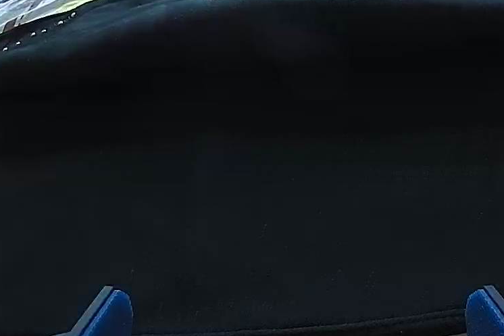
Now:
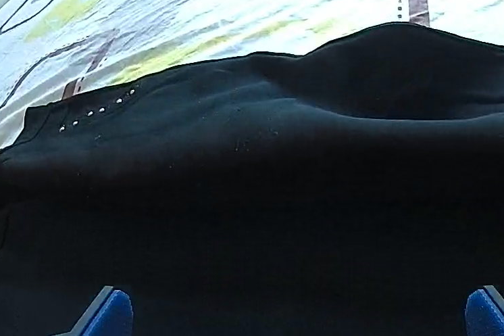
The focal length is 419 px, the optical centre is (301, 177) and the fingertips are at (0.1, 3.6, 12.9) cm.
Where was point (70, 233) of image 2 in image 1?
[11, 120]
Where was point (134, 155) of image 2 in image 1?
[80, 41]
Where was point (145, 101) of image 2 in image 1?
[87, 16]
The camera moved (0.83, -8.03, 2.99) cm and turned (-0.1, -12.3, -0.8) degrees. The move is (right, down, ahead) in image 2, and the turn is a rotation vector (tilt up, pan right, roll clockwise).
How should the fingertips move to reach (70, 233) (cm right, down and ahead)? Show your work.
In image 1: (11, 120)
Lens distortion: too large to triangulate
Estimated depth ≈ 24.5 cm
Right of the camera ≈ -15.3 cm
Down from the camera ≈ 3.7 cm
From the fingertips = (right, down, depth) - fingertips = (-15.3, 3.7, 24.5) - (0.1, 3.6, 12.9) = (-15.4, 0.1, 11.6) cm
Between the fingers? no
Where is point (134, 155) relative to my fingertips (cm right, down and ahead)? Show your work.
In image 1: (80, 41)
Lens distortion: too large to triangulate
Estimated depth ≈ 22.3 cm
Right of the camera ≈ -9.4 cm
Down from the camera ≈ -1.2 cm
From the fingertips = (right, down, depth) - fingertips = (-9.4, -1.2, 22.3) - (0.1, 3.6, 12.9) = (-9.5, -4.8, 9.4) cm
Between the fingers? no
